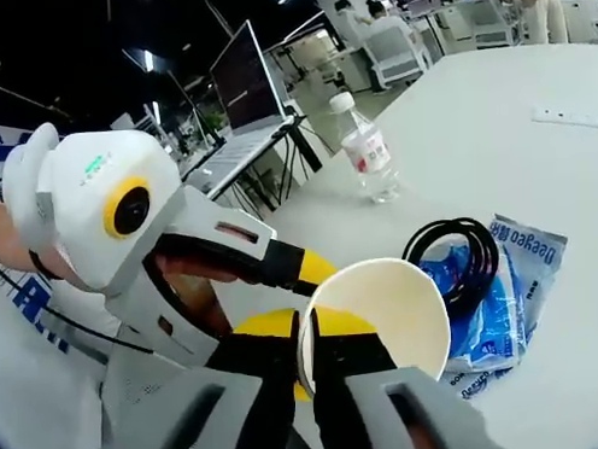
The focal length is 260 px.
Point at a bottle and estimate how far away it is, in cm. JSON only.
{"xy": [359, 135], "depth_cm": 33.3}
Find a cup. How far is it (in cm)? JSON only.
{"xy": [388, 292], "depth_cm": 11.0}
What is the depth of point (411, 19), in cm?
258.0
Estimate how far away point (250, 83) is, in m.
0.566
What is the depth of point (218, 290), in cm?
43.8
